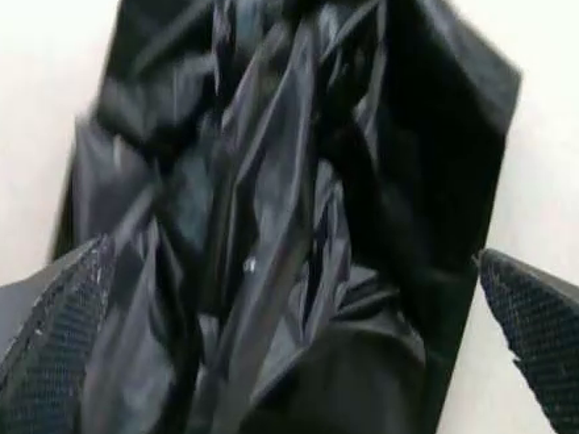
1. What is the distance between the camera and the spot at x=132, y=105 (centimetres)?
31.5 centimetres
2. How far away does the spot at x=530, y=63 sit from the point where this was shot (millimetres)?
357 millimetres
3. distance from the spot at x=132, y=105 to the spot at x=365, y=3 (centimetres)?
18.1 centimetres
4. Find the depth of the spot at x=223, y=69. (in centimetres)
32.1 centimetres
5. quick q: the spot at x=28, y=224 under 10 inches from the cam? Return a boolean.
false
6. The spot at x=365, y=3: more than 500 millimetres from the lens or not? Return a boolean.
false
